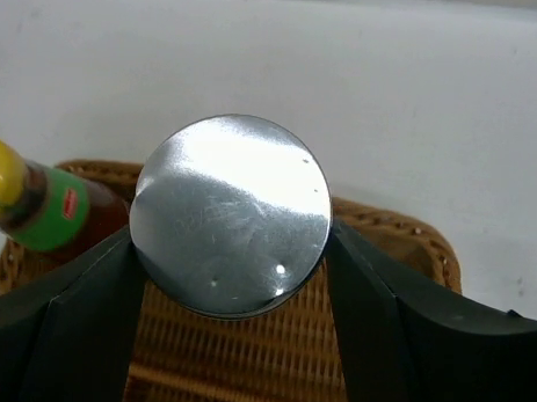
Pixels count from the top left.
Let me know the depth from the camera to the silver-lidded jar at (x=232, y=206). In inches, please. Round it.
5 inches
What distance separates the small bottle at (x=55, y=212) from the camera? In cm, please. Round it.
21 centimeters
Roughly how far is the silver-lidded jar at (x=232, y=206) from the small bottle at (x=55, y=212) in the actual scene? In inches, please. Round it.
4 inches
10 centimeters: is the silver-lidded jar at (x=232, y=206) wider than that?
no
